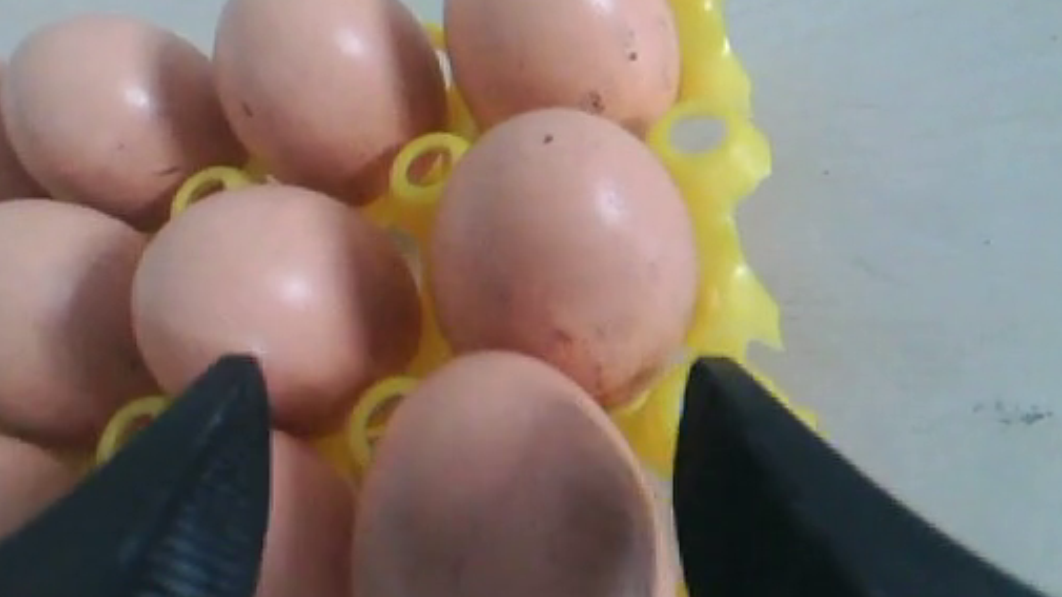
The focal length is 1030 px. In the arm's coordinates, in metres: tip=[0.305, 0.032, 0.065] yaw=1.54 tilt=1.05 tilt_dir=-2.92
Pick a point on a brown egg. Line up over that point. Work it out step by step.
Brown egg: pixel (505, 556)
Going straight down, the gripper lands at: (494, 441)
Error right in the picture ~ 0.001 m
Error up in the picture ~ -0.012 m
Picture right, in the arm's axes = (cos(yaw), sin(yaw)) = (cos(1.54), sin(1.54)) = (0.031, 1.000)
Picture up, in the arm's axes = (-sin(yaw), cos(yaw)) = (-1.000, 0.031)
Move = error right * picture right + error up * picture up = 0.001 * (0.031, 1.000) + (-0.012) * (-1.000, 0.031) = (0.012, 0.001) m
Goal = tip + move = (0.305, 0.032) + (0.012, 0.001) = (0.317, 0.033) m
Distance to move = sqrt(0.012**2 + 0.001**2) = 0.012 m
Already lined up (within 0.02 m)? 0.012 < 0.02, so yes
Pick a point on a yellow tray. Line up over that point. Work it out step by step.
Yellow tray: pixel (718, 143)
Going straight down, the gripper lands at: (494, 441)
Error right in the picture ~ 0.028 m
Error up in the picture ~ 0.061 m
Picture right, in the arm's axes = (cos(yaw), sin(yaw)) = (cos(1.54), sin(1.54)) = (0.031, 1.000)
Picture up, in the arm's axes = (-sin(yaw), cos(yaw)) = (-1.000, 0.031)
Move = error right * picture right + error up * picture up = 0.028 * (0.031, 1.000) + 0.061 * (-1.000, 0.031) = (-0.060, 0.030) m
Goal = tip + move = (0.305, 0.032) + (-0.060, 0.030) = (0.245, 0.062) m
Distance to move = sqrt((-0.060)**2 + 0.030**2) = 0.067 m
Already lined up (within 0.02 m)? 0.067 >= 0.02, so no
